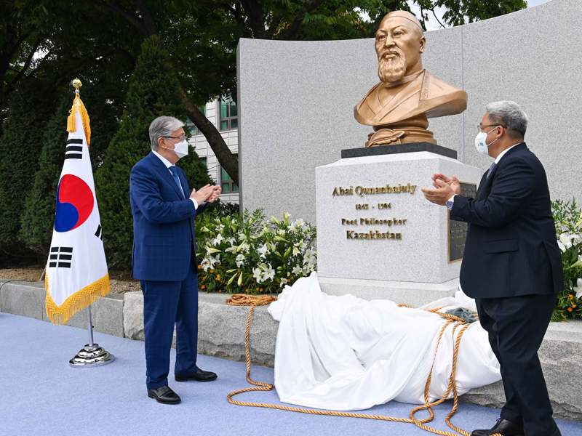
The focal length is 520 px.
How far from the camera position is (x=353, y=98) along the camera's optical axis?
8.08 metres

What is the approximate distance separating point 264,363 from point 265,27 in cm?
844

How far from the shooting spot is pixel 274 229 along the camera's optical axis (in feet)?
19.0

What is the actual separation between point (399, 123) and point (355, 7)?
18.0ft

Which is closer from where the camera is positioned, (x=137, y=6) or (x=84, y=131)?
(x=84, y=131)

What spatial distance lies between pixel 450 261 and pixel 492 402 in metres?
1.43

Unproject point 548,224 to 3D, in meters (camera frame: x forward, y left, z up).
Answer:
(2.46, -1.21, -0.03)

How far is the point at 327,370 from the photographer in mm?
3674

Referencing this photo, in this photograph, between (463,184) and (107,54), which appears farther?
(107,54)

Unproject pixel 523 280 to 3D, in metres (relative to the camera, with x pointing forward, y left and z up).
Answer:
(2.36, -1.05, -0.28)

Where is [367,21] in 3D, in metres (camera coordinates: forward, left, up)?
(11.09, -1.62, 4.16)

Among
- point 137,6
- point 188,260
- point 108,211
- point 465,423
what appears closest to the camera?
point 465,423

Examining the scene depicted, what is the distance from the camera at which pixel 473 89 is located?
7.39 m

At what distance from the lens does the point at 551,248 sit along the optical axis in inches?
94.7

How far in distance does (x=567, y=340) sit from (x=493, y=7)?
10.1m

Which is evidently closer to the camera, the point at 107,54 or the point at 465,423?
the point at 465,423

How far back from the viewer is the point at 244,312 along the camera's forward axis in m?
4.38

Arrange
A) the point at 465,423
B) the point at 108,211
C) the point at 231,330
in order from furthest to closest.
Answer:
the point at 108,211
the point at 231,330
the point at 465,423

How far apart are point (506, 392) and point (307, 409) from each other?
3.94 feet

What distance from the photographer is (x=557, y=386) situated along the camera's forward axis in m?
3.04

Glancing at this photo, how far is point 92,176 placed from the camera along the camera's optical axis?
4.76 meters

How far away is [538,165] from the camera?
8.02 feet

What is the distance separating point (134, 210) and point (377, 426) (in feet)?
6.73
